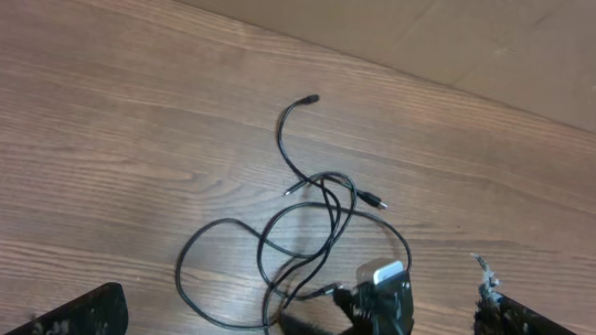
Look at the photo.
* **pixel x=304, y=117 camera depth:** 55.6 cm
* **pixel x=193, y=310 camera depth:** 45.1 cm
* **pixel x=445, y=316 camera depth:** 53.4 cm
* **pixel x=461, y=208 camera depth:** 58.9 cm
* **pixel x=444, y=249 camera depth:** 56.2 cm
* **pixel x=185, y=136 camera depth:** 50.3 cm
